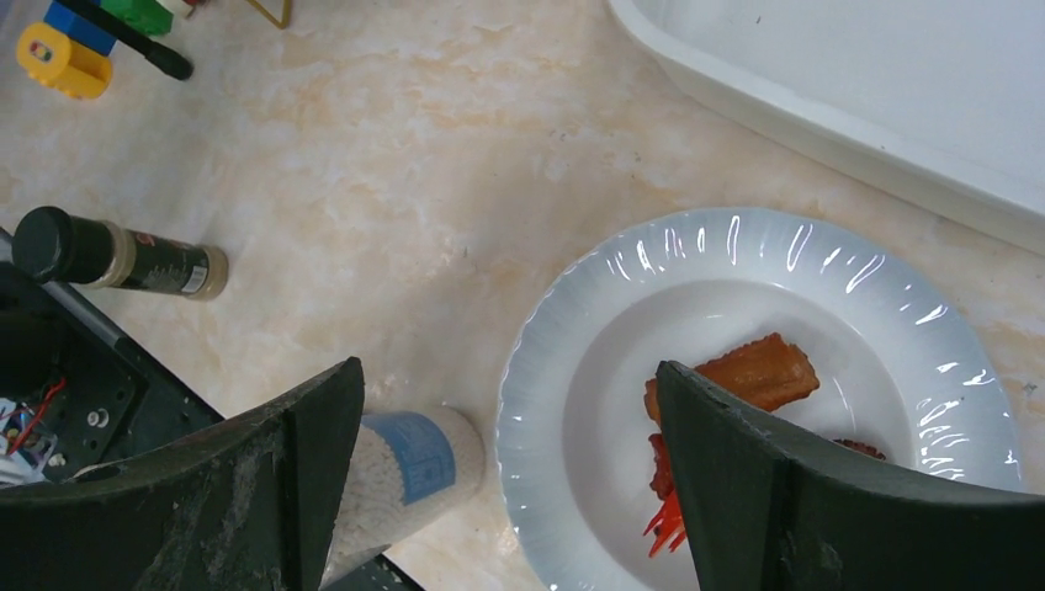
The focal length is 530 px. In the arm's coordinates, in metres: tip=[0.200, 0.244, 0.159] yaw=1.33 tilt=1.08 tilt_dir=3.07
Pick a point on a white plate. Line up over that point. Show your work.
White plate: at (712, 277)
Spot straight below the gripper: (585, 384)
Error right in the picture: about 0.062 m
Error up in the picture: about 0.048 m
Picture right, in the arm's axes = (cos(yaw), sin(yaw)) = (cos(1.33), sin(1.33)) = (0.238, 0.971)
Picture up, in the arm's axes = (-sin(yaw), cos(yaw)) = (-0.971, 0.238)
Move = error right * picture right + error up * picture up = 0.062 * (0.238, 0.971) + 0.048 * (-0.971, 0.238) = (-0.032, 0.072) m
Goal = tip + move = (0.200, 0.244) + (-0.032, 0.072) = (0.168, 0.316) m
Distance to move = sqrt((-0.032)^2 + 0.072^2) = 0.079 m
Lined up already (within 0.02 m)? 0.079 >= 0.02, so no
